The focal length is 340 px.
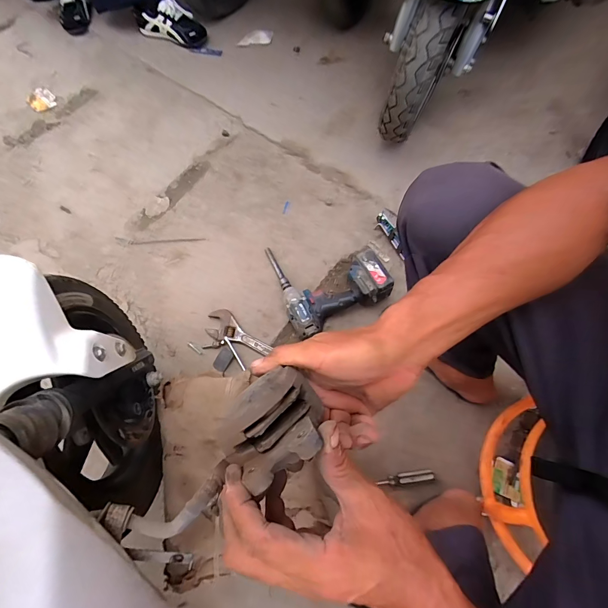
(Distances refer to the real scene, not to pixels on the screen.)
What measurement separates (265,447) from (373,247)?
70.2 cm

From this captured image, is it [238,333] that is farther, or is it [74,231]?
[74,231]

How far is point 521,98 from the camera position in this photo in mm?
977

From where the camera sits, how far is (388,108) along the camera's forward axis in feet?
2.41

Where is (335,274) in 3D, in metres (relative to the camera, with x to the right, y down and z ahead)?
(0.081, -0.075, 0.850)

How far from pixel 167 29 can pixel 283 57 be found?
0.38 m

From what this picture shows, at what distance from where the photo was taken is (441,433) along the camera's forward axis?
2.329ft

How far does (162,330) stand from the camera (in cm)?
78.5

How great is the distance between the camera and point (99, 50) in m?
1.09

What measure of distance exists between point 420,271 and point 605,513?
32.8cm

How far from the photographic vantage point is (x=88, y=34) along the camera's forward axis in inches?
43.84

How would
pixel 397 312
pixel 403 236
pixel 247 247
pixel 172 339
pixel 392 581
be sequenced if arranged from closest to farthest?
1. pixel 392 581
2. pixel 397 312
3. pixel 403 236
4. pixel 172 339
5. pixel 247 247

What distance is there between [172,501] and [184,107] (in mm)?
1041

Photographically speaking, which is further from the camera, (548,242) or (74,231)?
(74,231)

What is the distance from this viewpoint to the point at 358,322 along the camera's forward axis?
0.80m

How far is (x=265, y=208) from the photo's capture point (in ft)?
2.98

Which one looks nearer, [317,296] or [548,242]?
[548,242]

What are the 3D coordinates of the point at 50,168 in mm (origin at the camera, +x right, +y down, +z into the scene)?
(-714, -383, 946)

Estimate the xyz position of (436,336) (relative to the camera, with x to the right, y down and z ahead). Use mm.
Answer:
(113, 28, 286)

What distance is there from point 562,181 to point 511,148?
2.629ft

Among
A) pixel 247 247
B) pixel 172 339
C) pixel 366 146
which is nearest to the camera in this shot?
pixel 172 339

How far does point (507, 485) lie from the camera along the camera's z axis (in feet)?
2.19

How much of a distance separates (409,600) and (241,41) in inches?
54.50
